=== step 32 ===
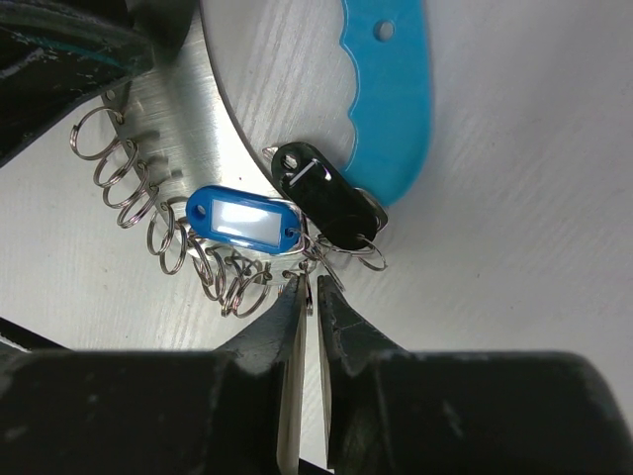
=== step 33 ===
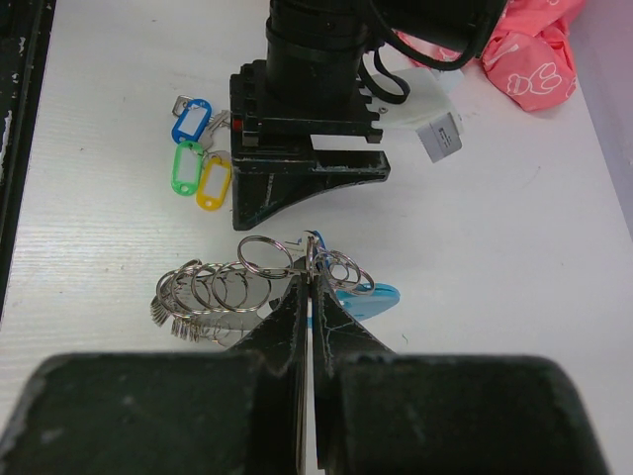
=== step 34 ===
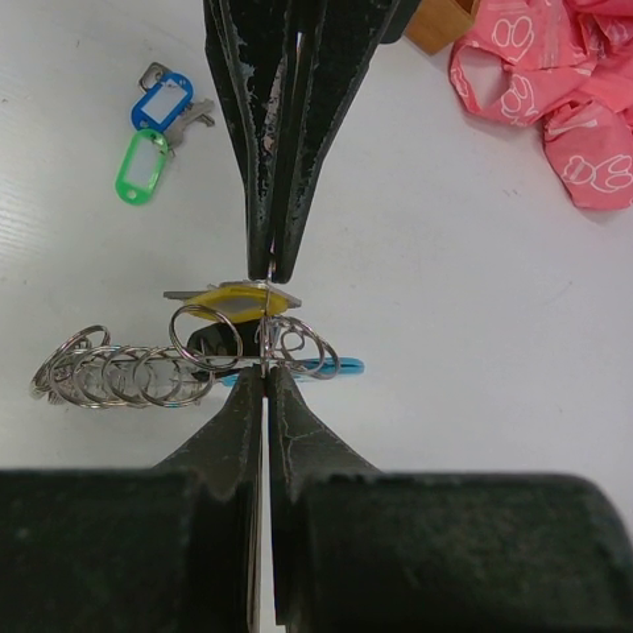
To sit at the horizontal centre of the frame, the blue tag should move right.
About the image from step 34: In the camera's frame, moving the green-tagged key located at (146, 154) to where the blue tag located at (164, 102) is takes 0.009 m right, 0.035 m up and 0.007 m forward.
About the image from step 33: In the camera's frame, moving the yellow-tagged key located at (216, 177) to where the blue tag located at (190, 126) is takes 0.023 m left, 0.045 m up and 0.004 m forward.
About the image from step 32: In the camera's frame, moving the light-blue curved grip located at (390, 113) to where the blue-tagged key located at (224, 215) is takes 0.063 m left, 0.034 m down and 0.026 m forward.
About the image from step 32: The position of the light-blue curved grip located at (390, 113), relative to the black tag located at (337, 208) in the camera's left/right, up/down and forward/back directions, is 0.017 m right, 0.032 m up and 0.012 m back.
